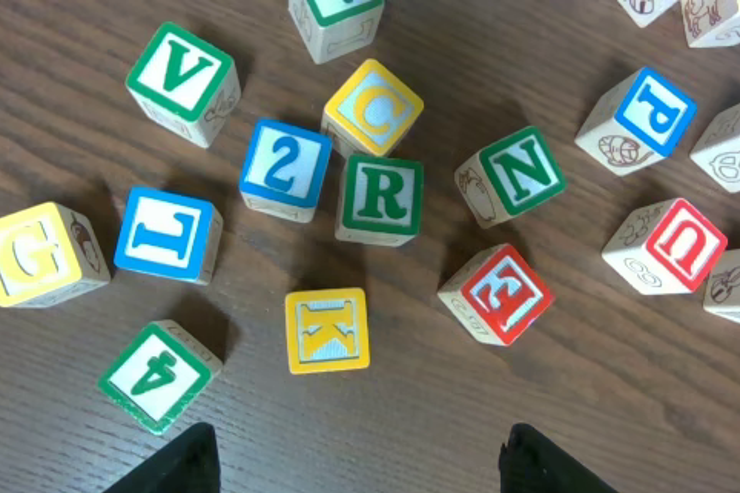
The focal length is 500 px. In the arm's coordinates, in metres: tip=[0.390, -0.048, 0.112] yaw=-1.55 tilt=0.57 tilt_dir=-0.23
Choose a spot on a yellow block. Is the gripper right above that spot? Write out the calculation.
Yellow block: pixel (327, 312)
Where the gripper would land: (310, 382)
Gap right in the image ≈ 0.004 m
Gap up in the image ≈ 0.029 m
Image right, in the arm's axes = (cos(yaw), sin(yaw)) = (cos(-1.55), sin(-1.55)) = (0.021, -1.000)
Image up, in the arm's axes = (-sin(yaw), cos(yaw)) = (1.000, 0.021)
Move = gap right × image right + gap up × image up = 0.004 × (0.021, -1.000) + 0.029 × (1.000, 0.021) = (0.029, -0.003) m
Goal = tip + move = (0.390, -0.048) + (0.029, -0.003) = (0.419, -0.051) m
Distance to move = √(0.029² + (-0.003)²) = 0.029 m
Lined up (within 0.02 m)? 0.029 ≥ 0.02, so no
